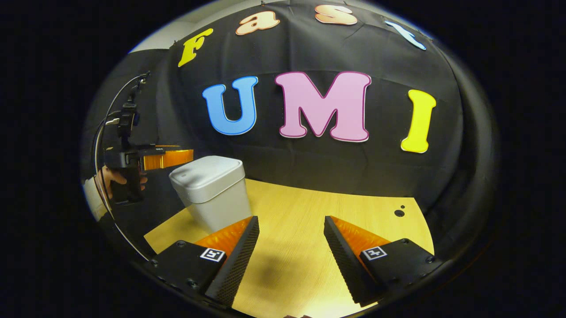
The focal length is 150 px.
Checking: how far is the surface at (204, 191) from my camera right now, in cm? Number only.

28.5

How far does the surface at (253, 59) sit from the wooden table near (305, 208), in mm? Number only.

766

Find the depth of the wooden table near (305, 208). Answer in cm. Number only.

57.8

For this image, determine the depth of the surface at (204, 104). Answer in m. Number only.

0.581

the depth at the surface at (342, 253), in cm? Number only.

7.9

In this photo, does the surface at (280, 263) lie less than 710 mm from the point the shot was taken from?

yes

